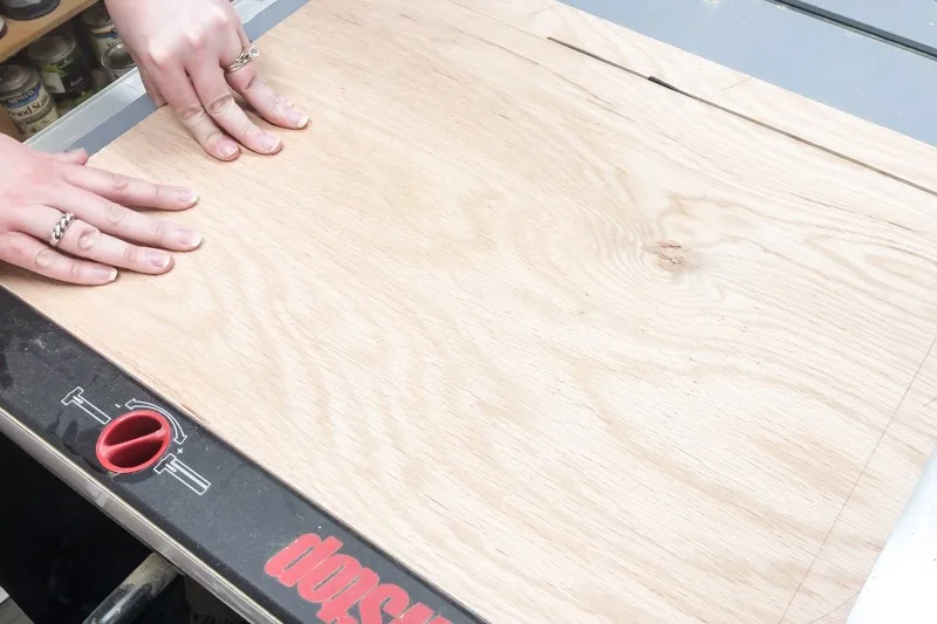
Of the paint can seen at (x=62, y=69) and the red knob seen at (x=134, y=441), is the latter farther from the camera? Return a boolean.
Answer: false
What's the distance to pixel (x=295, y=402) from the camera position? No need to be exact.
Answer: Approximately 604 mm.
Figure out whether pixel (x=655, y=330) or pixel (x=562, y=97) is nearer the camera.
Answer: Pixel (x=655, y=330) is closer.
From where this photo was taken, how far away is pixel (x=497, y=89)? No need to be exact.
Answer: Roughly 750 mm from the viewpoint.
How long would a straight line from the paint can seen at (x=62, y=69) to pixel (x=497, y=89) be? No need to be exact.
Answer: 659 mm or so.
